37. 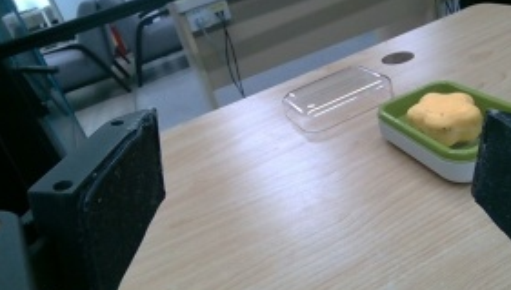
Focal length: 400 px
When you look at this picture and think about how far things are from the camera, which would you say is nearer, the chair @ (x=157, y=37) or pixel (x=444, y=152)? pixel (x=444, y=152)
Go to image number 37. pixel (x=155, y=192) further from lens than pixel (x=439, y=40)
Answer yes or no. no
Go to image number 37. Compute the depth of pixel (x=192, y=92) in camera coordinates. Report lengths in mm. 2839
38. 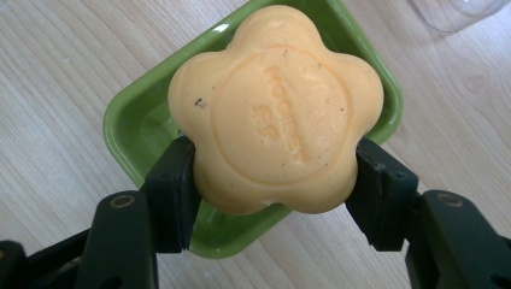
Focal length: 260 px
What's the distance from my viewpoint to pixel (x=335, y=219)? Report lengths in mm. 158
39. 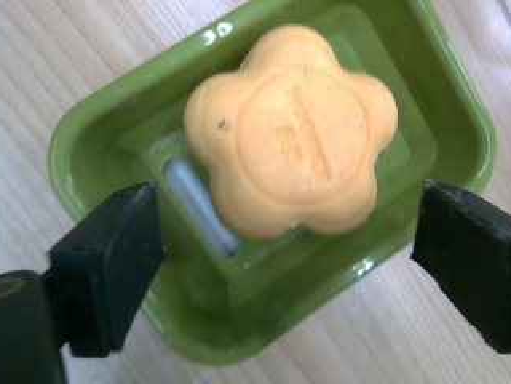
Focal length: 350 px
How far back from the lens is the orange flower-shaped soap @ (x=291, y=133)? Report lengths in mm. 79
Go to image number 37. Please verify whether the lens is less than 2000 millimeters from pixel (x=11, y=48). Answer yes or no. yes
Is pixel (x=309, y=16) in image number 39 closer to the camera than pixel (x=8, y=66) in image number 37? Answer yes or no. yes
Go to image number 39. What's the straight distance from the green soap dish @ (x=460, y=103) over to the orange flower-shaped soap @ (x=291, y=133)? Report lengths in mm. 68
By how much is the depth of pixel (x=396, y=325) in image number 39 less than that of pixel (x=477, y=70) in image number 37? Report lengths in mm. 346
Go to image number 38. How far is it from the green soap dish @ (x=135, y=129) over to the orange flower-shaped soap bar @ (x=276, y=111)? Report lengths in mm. 92
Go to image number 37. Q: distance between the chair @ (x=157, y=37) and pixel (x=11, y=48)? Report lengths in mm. 2225
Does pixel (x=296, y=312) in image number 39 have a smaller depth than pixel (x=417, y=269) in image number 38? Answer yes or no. no
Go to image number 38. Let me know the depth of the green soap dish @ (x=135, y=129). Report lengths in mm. 125
